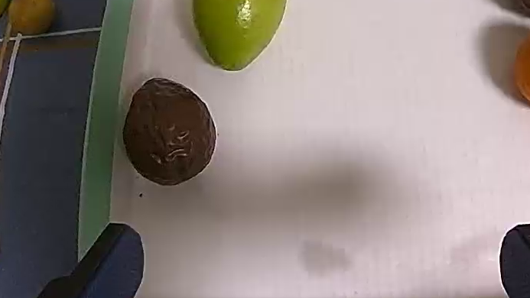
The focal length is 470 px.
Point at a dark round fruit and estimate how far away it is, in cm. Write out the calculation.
Location: (169, 142)
Edges: (153, 182), (185, 86)
Apparent size = √((185 - 153)² + (182 - 86)²) = 101 px
True size ≈ 3.6 cm
Depth = focal length × true size / apparent size = 470 × 3.6 / 101 = 16.8 cm
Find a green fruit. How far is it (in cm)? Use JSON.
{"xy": [239, 14], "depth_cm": 17.1}
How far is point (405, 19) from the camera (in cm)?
19.8
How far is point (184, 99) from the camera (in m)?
0.16
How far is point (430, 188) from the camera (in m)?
0.17
